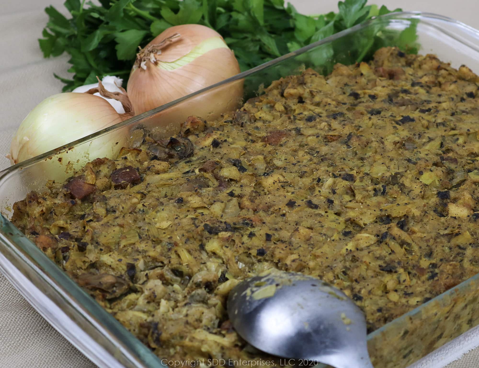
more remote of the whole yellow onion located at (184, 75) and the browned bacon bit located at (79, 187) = whole yellow onion
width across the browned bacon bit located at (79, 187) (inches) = 0.7
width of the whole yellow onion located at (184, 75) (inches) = 3.1
